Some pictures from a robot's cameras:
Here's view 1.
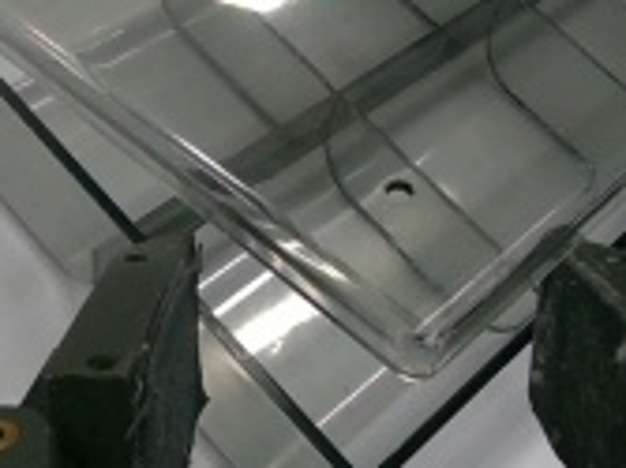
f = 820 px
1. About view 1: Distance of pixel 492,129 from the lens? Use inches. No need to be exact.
8
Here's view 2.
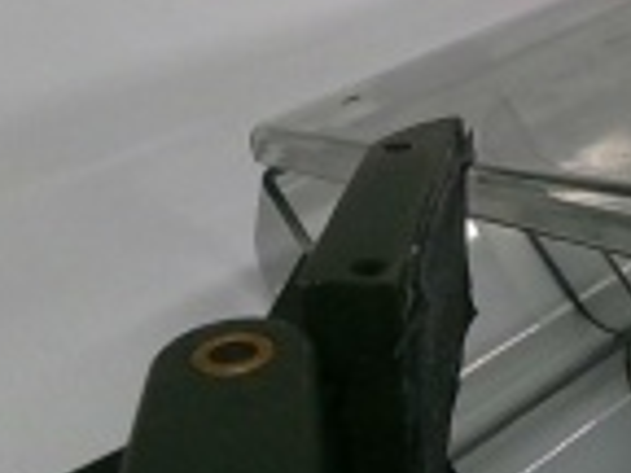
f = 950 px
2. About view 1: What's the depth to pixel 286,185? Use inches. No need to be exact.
7
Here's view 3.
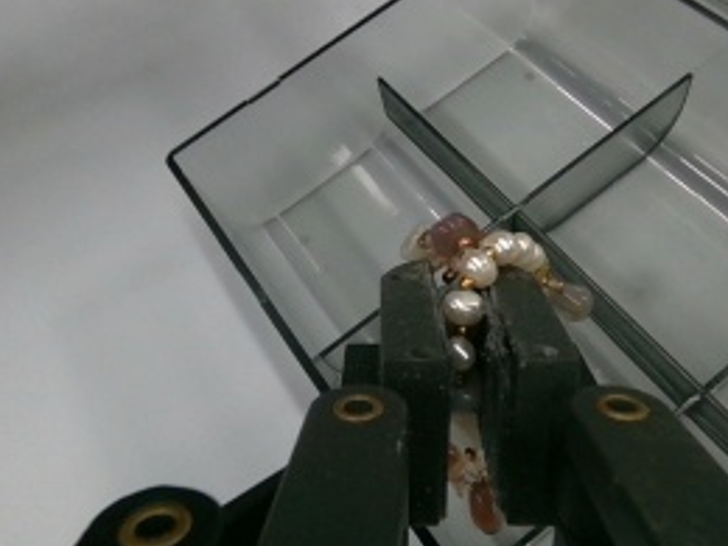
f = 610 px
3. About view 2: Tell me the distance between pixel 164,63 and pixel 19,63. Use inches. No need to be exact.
1
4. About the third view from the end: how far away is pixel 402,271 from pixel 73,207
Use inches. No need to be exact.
3
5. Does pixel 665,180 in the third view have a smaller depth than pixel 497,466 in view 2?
yes
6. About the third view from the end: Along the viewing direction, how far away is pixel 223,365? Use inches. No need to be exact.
5
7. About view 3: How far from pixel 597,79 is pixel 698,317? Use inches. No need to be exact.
3
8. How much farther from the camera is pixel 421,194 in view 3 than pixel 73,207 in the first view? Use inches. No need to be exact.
2
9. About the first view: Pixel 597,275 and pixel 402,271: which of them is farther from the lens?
pixel 402,271
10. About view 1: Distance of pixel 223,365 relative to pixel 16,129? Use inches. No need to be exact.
2
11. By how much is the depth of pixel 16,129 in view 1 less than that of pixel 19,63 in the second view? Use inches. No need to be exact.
4
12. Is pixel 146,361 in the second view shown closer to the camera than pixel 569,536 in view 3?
no
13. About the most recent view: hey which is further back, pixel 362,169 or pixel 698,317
pixel 362,169
